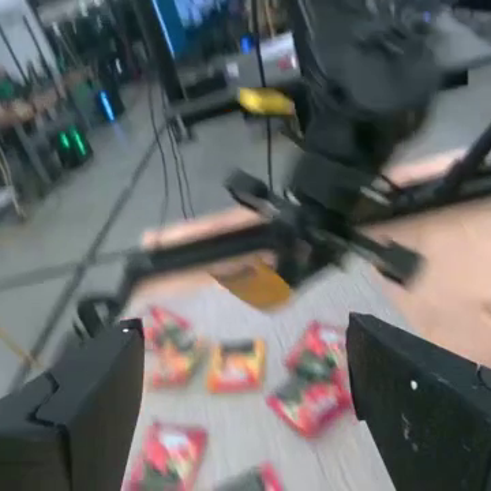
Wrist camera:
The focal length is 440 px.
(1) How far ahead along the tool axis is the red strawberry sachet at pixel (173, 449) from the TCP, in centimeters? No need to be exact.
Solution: 25
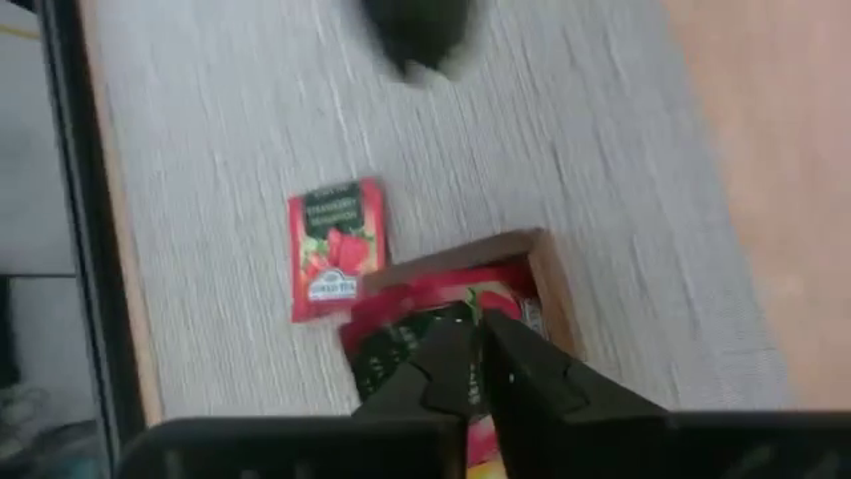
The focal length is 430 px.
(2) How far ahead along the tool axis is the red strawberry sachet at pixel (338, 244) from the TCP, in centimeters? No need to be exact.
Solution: 13
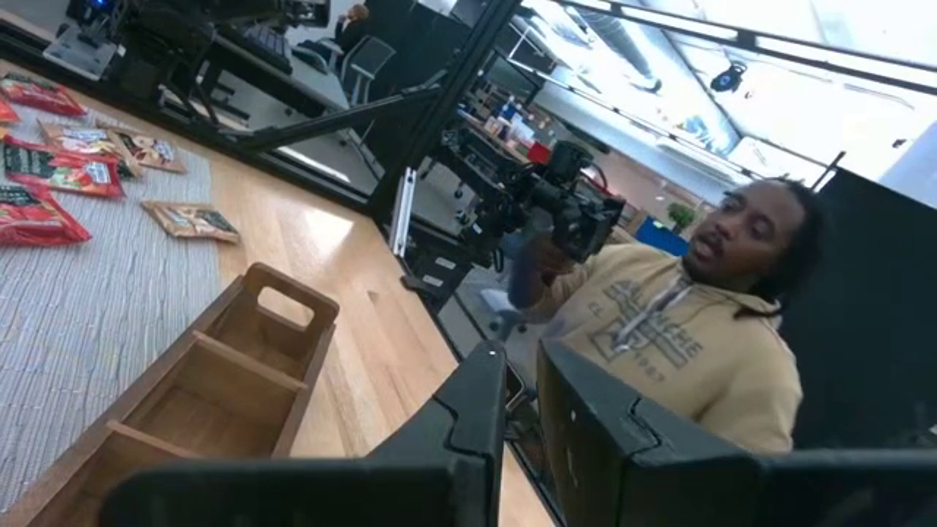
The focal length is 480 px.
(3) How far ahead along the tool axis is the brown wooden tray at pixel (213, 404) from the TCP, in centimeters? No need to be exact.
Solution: 14
